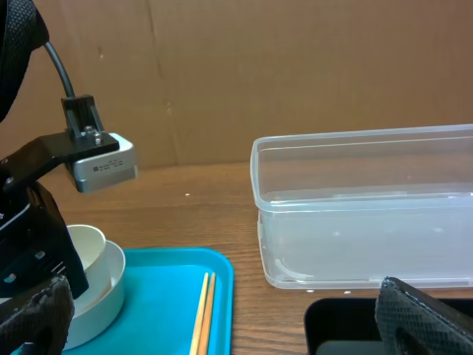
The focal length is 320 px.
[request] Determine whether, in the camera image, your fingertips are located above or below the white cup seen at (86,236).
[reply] Below.
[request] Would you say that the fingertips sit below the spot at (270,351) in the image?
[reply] No.
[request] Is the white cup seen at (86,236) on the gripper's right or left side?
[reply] Left.
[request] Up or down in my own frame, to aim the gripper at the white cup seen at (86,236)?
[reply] Down.
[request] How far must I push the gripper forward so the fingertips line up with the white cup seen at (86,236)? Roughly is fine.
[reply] 0.18 m.
